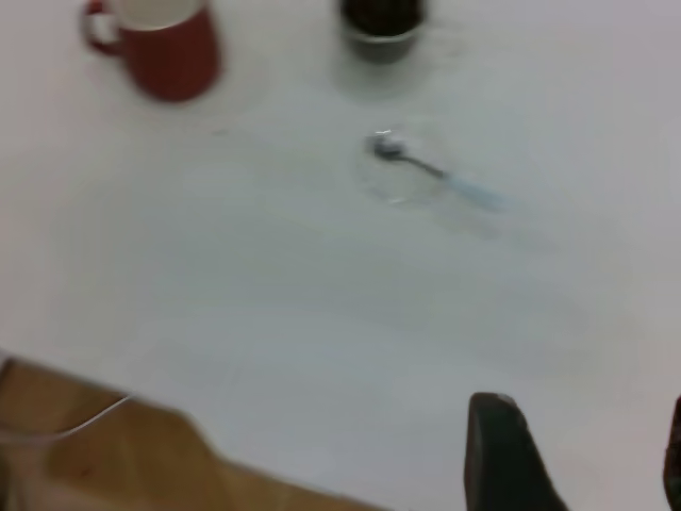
Tell me the distance between the red cup at 165,47 and the spoon at 427,167. Reply in plain English. Straight line: 24.2 centimetres.
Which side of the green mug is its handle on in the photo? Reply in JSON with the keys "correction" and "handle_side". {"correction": "The mug is red, not green.", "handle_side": "left"}
Camera distance of the point at 396,169? Reply in plain English. Looks like 56.6 centimetres.
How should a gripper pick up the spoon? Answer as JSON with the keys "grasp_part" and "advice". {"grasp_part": "handle", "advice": "Close gently on the handle and lift straight up so the clear round item beneath isn't dragged along."}
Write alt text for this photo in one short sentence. A blurry view from above of a white table with a red mug, a dark-filled cup and a spoon on a clear round item.
Camera-to-red cup at 165,47 range? Reply in plain English. 54.0 centimetres.
